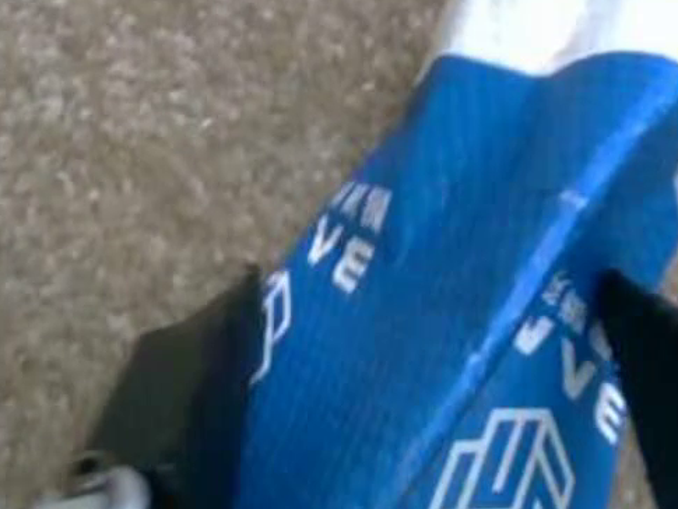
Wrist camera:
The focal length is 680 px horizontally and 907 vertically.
Query: In this picture, how far from the camera is the point at x=77, y=183? No need to be exact.
Result: That's 7 inches.
Query: Please report the distance between the lens and the point at x=561, y=140. No need to be exact.
Result: It's roughly 5 inches from the lens.
Query: How far into the scene is the point at x=582, y=450, counting from the camera? No need to be exact.
Result: About 5 inches from the camera.
Query: how far is the point at x=189, y=171 from the point at x=380, y=27 in real life
No need to be exact.
Result: Roughly 2 inches.
Query: Tell me the distance between the point at x=582, y=450 and the point at x=561, y=140. No need to be exact.
Result: Estimated: 2 inches.
Query: Taking depth into account, what's the distance between the point at x=382, y=55 and the point at x=77, y=183? No need to be exact.
Result: ~3 inches
